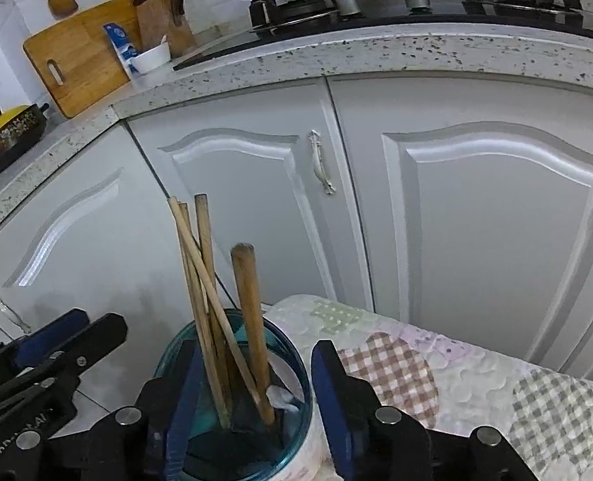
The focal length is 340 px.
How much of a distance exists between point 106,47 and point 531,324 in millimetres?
1220

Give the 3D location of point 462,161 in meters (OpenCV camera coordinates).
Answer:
(0.211, -0.101, 0.389)

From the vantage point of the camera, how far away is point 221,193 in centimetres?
66.2

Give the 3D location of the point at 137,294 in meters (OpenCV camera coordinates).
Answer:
(-0.358, 0.120, 0.714)

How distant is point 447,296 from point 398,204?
207 millimetres

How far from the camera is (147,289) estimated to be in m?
0.736

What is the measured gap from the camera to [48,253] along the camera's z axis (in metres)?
0.514

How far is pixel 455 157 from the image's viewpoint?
0.391 m

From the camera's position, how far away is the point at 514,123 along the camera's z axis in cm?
31.9

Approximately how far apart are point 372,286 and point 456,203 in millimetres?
269

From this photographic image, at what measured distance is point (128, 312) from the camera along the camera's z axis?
0.693 meters

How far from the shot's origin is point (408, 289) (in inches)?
23.94

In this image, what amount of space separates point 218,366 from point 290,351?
2.61 inches

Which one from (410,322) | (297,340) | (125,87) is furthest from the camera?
(125,87)

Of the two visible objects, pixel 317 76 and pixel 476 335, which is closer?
pixel 317 76

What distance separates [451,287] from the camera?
0.547 metres

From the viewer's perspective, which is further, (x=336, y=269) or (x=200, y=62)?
(x=336, y=269)
